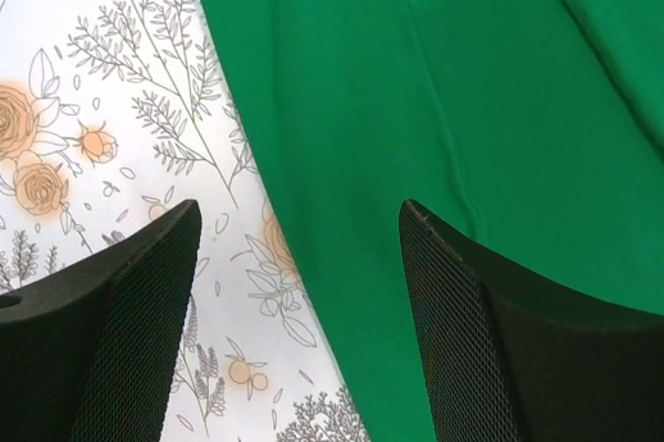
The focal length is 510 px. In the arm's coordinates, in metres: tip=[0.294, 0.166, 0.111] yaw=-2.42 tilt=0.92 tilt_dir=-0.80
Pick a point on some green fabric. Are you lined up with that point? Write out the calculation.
Green fabric: pixel (406, 59)
Where the gripper would land if lowered vertically: (316, 197)
Error right in the picture ≈ 0.045 m
Error up in the picture ≈ 0.066 m
Picture right, in the arm's axes = (cos(yaw), sin(yaw)) = (cos(-2.42), sin(-2.42)) = (-0.751, -0.661)
Picture up, in the arm's axes = (-sin(yaw), cos(yaw)) = (0.661, -0.751)
Move = error right * picture right + error up * picture up = 0.045 * (-0.751, -0.661) + 0.066 * (0.661, -0.751) = (0.010, -0.079) m
Target = tip + move = (0.294, 0.166) + (0.010, -0.079) = (0.304, 0.087) m
Length of the move = sqrt(0.010^2 + (-0.079)^2) = 0.080 m
Lined up (within 0.02 m)? 0.080 >= 0.02, so no
